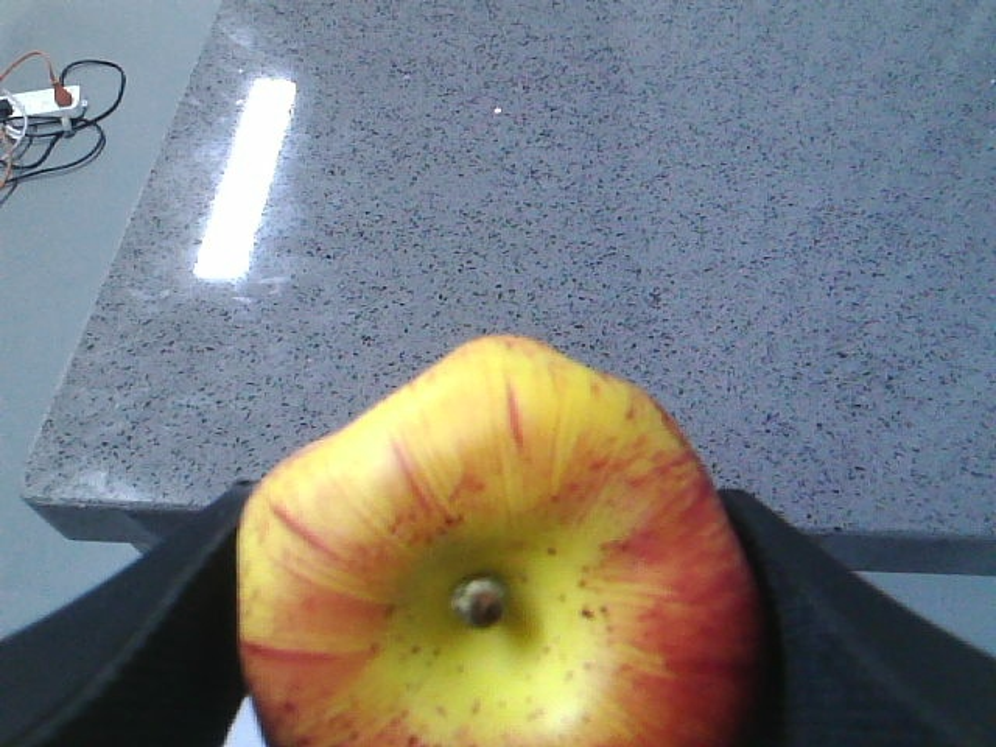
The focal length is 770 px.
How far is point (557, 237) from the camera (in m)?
0.381
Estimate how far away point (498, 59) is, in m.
0.465
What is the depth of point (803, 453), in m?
0.313
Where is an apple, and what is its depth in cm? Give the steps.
Location: (503, 561)
Edge pixels: (238, 541), (736, 541)
Span in the image = 736 - 238 = 498 px
True span ≈ 5.9 cm
Depth = focal length * true span / span in the image = 770 * 5.9 / 498 = 9.1 cm
